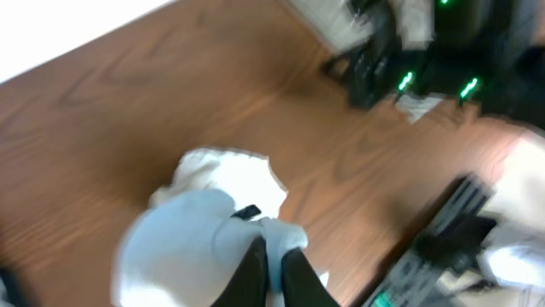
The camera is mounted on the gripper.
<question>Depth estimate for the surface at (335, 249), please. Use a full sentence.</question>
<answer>The surface at (335, 249) appears at a camera distance of 19.6 inches.</answer>
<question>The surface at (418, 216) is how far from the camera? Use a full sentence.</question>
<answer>The range from the camera to the surface at (418, 216) is 21.2 inches.</answer>
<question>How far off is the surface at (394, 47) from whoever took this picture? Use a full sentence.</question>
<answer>The depth at the surface at (394, 47) is 11.7 inches.</answer>
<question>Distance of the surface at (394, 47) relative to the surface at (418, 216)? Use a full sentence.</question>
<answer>The surface at (394, 47) lies at a distance from the surface at (418, 216) of about 14.6 inches.</answer>
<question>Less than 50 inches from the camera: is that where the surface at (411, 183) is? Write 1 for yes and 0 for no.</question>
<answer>1</answer>
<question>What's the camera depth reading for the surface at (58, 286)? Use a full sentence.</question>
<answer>The distance between the lens and the surface at (58, 286) is 16.7 inches.</answer>
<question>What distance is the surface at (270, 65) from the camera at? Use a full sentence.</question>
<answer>From where the picture was taken, the surface at (270, 65) is about 24.3 inches away.</answer>
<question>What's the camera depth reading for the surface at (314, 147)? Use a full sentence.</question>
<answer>The z-distance from the camera to the surface at (314, 147) is 22.1 inches.</answer>
